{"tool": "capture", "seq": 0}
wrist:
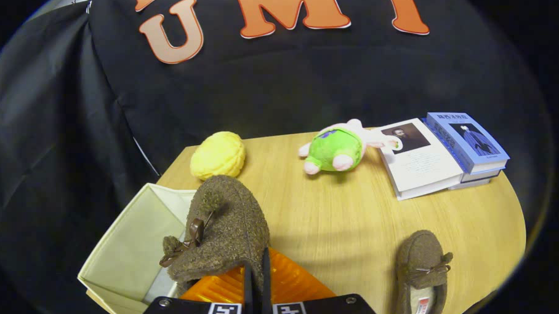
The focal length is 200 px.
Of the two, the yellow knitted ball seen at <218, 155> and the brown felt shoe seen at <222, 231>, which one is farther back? The yellow knitted ball
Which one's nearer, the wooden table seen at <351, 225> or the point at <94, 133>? The wooden table seen at <351, 225>
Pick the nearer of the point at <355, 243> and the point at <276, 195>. The point at <355, 243>
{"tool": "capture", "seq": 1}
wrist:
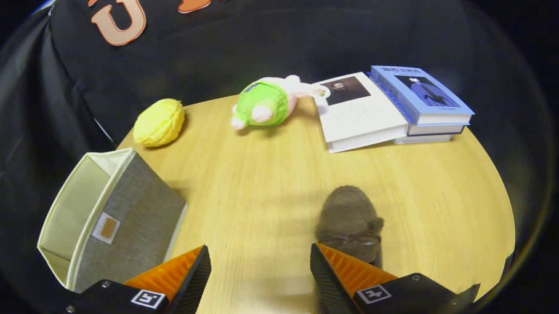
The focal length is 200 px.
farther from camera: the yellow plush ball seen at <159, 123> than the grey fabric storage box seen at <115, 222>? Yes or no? Yes
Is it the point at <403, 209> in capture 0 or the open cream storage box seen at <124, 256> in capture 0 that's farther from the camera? The point at <403, 209> in capture 0
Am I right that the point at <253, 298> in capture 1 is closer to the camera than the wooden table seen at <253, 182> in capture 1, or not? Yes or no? Yes
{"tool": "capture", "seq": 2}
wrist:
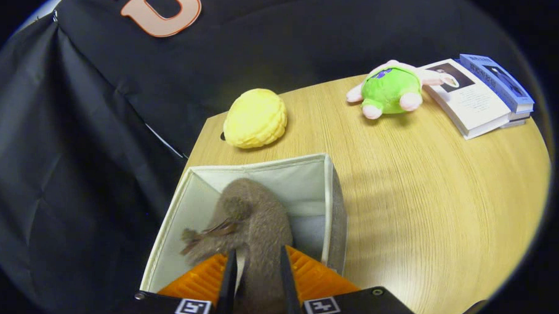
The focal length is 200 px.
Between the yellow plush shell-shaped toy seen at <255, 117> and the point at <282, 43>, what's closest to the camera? The yellow plush shell-shaped toy seen at <255, 117>
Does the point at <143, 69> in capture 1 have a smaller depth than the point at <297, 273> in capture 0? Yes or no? No
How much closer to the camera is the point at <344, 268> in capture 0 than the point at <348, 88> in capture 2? 24.1 cm
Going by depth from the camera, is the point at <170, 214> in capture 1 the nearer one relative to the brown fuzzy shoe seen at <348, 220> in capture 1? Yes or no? No
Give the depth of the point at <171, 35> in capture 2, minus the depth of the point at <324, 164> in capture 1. 14.9 cm
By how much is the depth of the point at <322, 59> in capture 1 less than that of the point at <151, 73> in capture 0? 9.7 cm
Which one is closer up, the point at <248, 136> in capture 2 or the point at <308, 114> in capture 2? The point at <248, 136> in capture 2
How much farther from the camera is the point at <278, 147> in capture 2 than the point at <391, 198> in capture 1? 18.1 cm
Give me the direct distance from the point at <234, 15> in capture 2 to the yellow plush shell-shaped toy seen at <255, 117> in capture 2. ~43.2 cm
